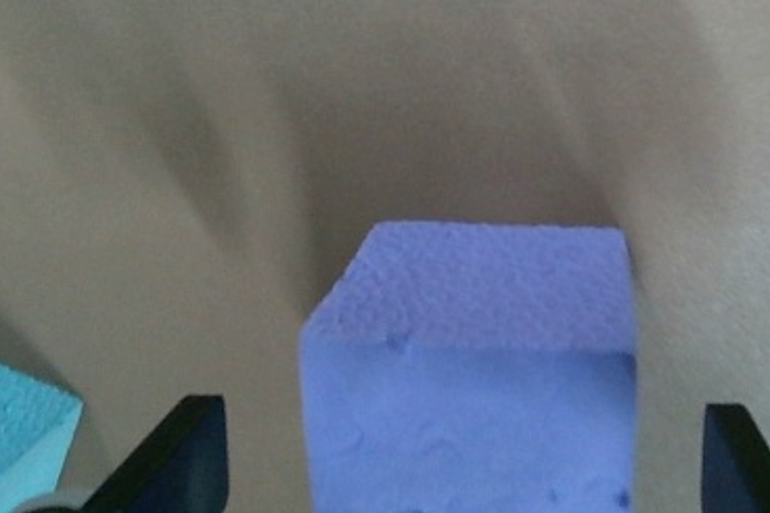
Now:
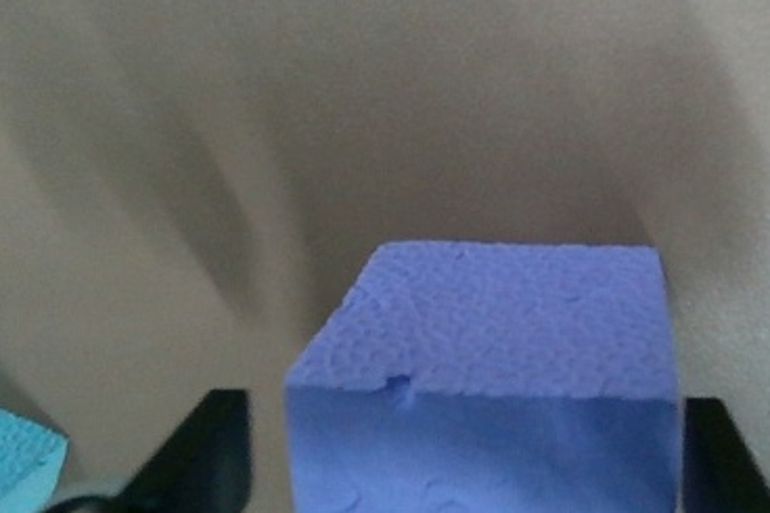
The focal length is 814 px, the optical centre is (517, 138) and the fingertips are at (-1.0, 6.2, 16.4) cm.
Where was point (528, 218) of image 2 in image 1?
[509, 200]
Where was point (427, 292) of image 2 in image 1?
[420, 264]
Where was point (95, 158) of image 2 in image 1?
[113, 141]
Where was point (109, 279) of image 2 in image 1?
[126, 251]
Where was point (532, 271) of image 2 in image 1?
[512, 248]
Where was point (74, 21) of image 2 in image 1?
[97, 18]
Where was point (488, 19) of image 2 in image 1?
[476, 24]
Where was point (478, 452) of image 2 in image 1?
[465, 398]
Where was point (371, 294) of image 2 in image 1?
[370, 266]
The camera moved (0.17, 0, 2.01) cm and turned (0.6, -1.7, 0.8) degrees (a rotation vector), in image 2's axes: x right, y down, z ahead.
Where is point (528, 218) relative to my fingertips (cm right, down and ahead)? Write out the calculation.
Same point in image 1: (509, 200)
Lens distortion: small
With the camera's turn undone = (509, 200) rotated by (-0.6, 1.7, -0.8) degrees = (534, 209)
Parallax in y = 209 - 218 = -9 px, too small to triangulate
Estimated depth ≈ 17.2 cm
Right of the camera = (x - centre x) × depth / focal length = (528 - 517) × 17.2 / 814 = 0.2 cm
Down from the camera = (y - centre y) × depth / focal length = (218 - 138) × 17.2 / 814 = 1.7 cm
Offset = (right, down, depth) - fingertips = (0.2, 1.7, 17.2) - (-1.0, 6.2, 16.4) = (1.2, -4.5, 0.8) cm
Between the fingers? no
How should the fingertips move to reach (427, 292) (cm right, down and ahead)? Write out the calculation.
Same point in image 1: (420, 264)
Lens distortion: small
With the camera's turn undone = (420, 264) rotated by (-0.6, 1.7, -0.8) degrees = (446, 274)
Parallax in x = 446 - 427 = 19 px
Pixels from centre = 446 - 517 = -71 px
Depth = (focal length × move right - pixels from centre × move ahead) / parallax = (814 × 0.17 - (-71) × 2.01) / 19 = (138.38 - (-142.71)) / 19 = 281.09 / 19 = 14.8 cm
Right of the camera = (x - centre x) × depth / focal length = (427 - 517) × 14.8 / 814 = -1.6 cm
Down from the camera = (y - centre y) × depth / focal length = (292 - 138) × 14.8 / 814 = 2.8 cm
Offset = (right, down, depth) - fingertips = (-1.6, 2.8, 14.8) - (-1.0, 6.2, 16.4) = (-0.6, -3.4, -1.6) cm
Between the fingers? no
